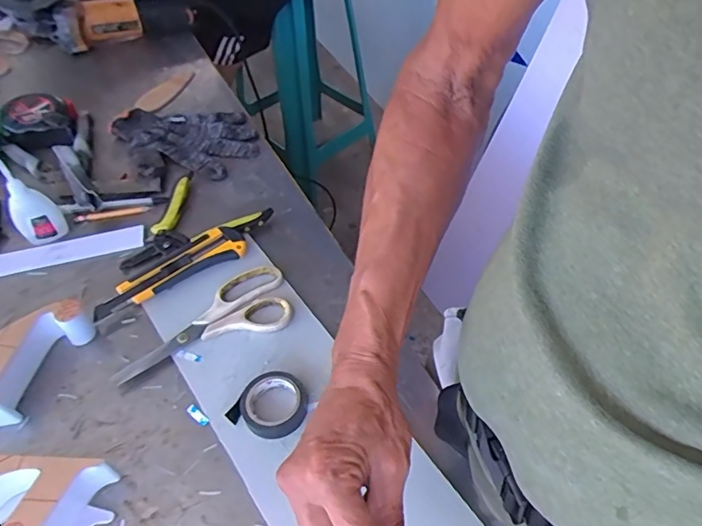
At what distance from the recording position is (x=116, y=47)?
92.5 centimetres

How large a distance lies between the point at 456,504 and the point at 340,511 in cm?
19.1

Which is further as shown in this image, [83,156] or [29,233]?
[83,156]

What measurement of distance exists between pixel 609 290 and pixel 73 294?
0.55 meters

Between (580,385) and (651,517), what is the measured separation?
0.07 meters

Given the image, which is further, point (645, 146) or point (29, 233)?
point (29, 233)

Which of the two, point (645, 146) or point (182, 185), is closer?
point (645, 146)

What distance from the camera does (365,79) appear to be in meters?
1.82

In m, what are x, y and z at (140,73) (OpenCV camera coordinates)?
(-0.336, -0.306, 0.884)

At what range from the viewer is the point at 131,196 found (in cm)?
67.4

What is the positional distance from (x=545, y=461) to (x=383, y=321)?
0.14 meters

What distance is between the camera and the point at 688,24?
0.556ft

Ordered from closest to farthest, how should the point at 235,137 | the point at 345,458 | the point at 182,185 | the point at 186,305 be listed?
1. the point at 345,458
2. the point at 186,305
3. the point at 182,185
4. the point at 235,137

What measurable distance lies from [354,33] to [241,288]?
4.772 ft

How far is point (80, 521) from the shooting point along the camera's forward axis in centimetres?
43.7

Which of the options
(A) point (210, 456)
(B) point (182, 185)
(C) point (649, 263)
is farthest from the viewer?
(B) point (182, 185)

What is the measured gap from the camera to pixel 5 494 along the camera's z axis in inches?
17.38

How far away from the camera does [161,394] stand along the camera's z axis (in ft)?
1.67

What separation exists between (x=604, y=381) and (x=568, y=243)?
7.3 cm

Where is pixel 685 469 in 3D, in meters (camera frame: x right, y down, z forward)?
(0.134, 0.082, 0.194)

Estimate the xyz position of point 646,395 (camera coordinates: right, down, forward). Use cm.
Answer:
(12.9, 5.8, 21.3)

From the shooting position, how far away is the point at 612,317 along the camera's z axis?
234 millimetres

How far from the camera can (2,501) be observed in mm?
443
